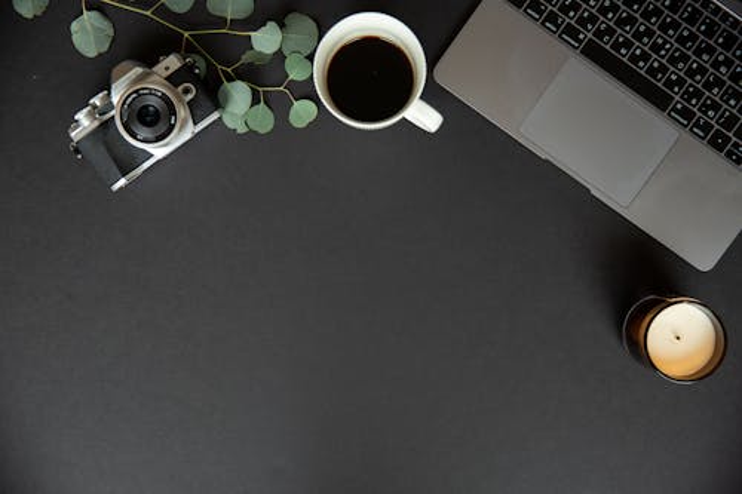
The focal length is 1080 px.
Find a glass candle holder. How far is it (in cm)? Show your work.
Pixel: (675, 337)
Opposite edges: (626, 318), (723, 356)
Apparent size = √((723 - 626)² + (356 - 318)²) = 104 px
Physical size ≈ 9.1 cm
Depth = focal length × physical size / apparent size = 1080 × 9.1 / 104 = 94.5 cm
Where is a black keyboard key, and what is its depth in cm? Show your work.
Pixel: (626, 74)
Opposite edges: (585, 45), (670, 104)
Apparent size = √((670 - 585)² + (104 - 45)²) = 103 px
Physical size ≈ 9.0 cm
Depth = focal length × physical size / apparent size = 1080 × 9.0 / 103 = 94.4 cm
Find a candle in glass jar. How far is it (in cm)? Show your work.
Pixel: (681, 340)
Opposite edges: (665, 374), (698, 306)
Apparent size = √((698 - 665)² + (374 - 306)²) = 76 px
Physical size ≈ 6.6 cm
Depth = focal length × physical size / apparent size = 1080 × 6.6 / 76 = 93.8 cm
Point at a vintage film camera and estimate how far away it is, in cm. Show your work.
Pixel: (141, 117)
Opposite edges: (82, 157), (199, 77)
Apparent size = √((199 - 82)² + (157 - 77)²) = 142 px
Physical size ≈ 12.1 cm
Depth = focal length × physical size / apparent size = 1080 × 12.1 / 142 = 92.0 cm
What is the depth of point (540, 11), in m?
0.94
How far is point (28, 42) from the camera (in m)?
0.96
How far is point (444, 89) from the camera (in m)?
0.96
